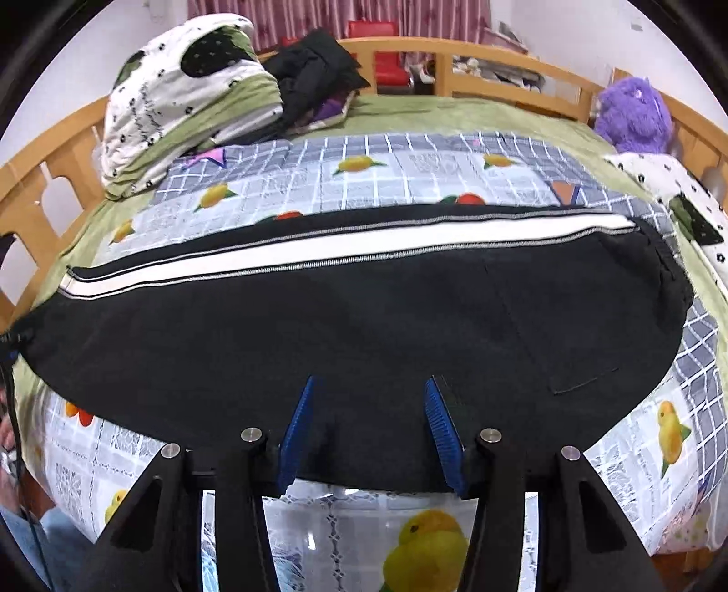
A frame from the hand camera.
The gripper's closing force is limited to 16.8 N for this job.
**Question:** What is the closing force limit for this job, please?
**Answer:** 16.8 N

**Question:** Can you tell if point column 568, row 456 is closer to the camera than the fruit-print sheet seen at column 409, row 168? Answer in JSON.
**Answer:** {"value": true}

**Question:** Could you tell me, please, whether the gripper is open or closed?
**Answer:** It is open.

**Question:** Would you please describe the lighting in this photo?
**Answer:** Bright and fairly even

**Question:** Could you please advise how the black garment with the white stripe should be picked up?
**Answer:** Gently pinch a fold of the fabric and lift it slowly so that it doesn't snag or drag the sheet beneath.

